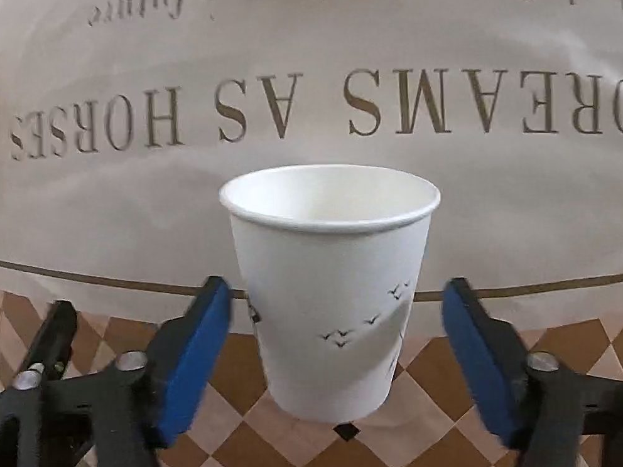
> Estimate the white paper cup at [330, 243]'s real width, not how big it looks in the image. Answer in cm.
5.5 centimetres
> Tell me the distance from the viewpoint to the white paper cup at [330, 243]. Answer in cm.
9.4 centimetres
